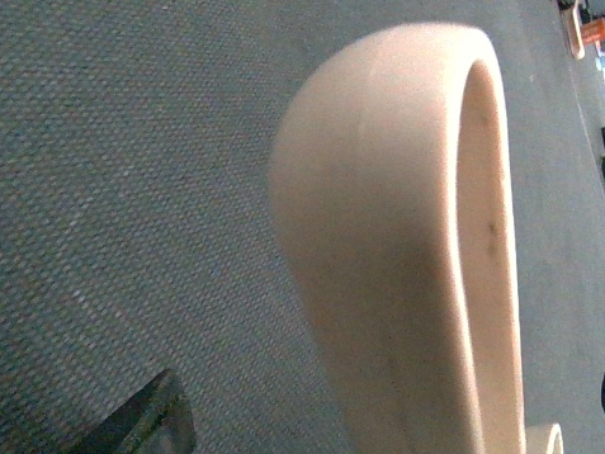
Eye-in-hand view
- point-to-point distance the handle at pixel [405, 263]–pixel [291, 433]: 123 mm.
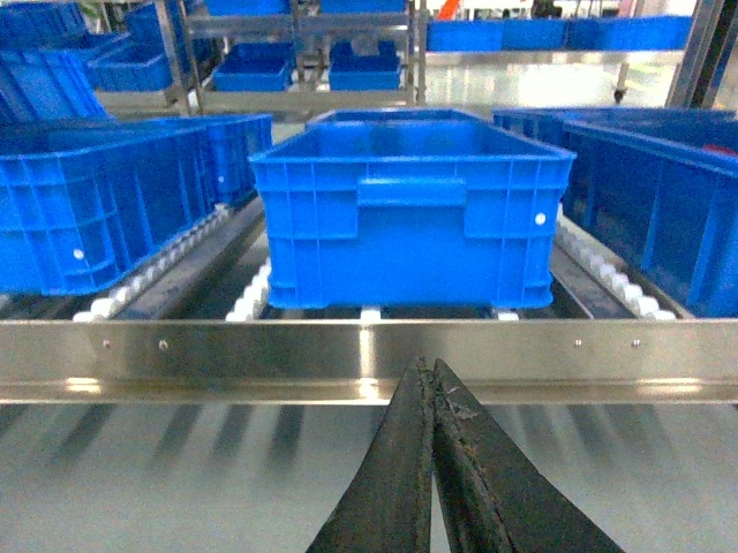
- point-to-point distance pixel [698, 179]–pixel [88, 248]: 690 mm.
